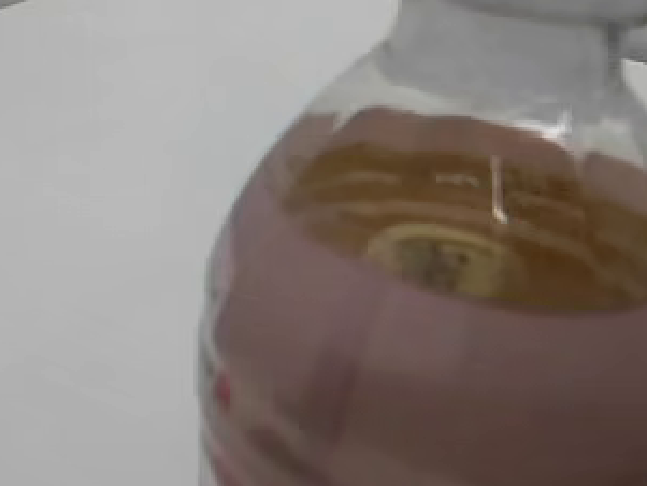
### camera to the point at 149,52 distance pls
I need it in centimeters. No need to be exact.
The depth is 61 centimeters.

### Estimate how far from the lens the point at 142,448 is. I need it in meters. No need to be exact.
0.33 meters.

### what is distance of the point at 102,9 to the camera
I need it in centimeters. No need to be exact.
66 centimeters, roughly.

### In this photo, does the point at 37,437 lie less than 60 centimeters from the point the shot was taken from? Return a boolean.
True

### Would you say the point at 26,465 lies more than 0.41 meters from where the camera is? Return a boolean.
False

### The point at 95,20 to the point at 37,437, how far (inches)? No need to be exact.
Straight line: 15 inches.

